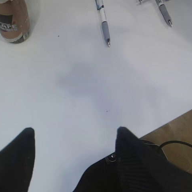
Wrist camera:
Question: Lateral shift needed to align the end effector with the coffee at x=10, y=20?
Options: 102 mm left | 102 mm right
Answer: 102 mm left

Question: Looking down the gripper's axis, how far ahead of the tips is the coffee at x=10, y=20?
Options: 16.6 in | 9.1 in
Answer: 9.1 in

